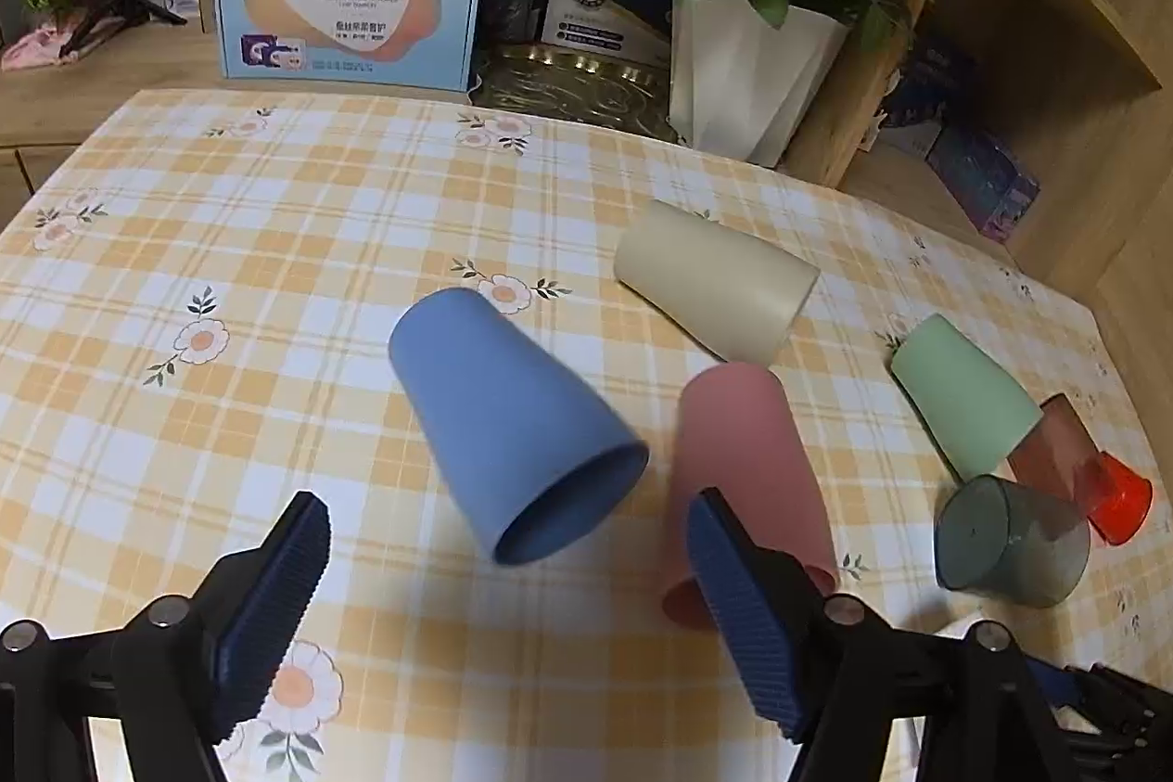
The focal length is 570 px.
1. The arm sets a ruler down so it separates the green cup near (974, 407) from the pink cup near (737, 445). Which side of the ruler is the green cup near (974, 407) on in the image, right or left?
right
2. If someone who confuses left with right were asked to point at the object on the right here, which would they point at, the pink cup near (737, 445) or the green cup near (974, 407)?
the pink cup
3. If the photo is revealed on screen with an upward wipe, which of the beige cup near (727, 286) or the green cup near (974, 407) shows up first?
the green cup
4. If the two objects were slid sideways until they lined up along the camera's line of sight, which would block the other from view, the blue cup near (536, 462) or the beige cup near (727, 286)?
the blue cup
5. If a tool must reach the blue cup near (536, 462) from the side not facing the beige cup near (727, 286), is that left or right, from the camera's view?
left
